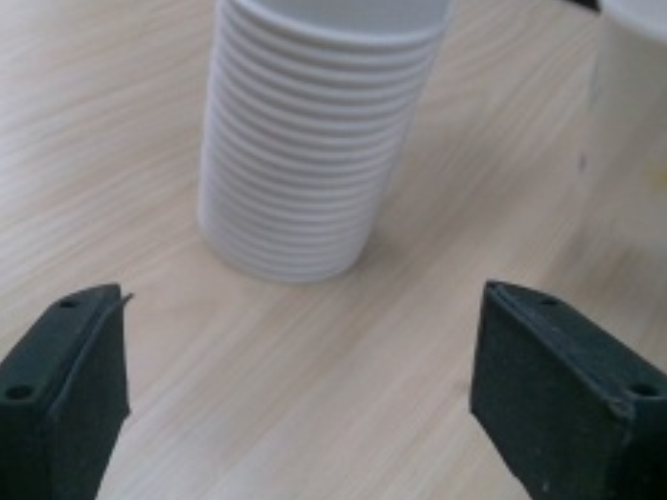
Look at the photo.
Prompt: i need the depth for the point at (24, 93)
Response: 292 millimetres

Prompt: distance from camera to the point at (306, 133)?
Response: 196 millimetres

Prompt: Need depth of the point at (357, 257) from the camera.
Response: 258 millimetres

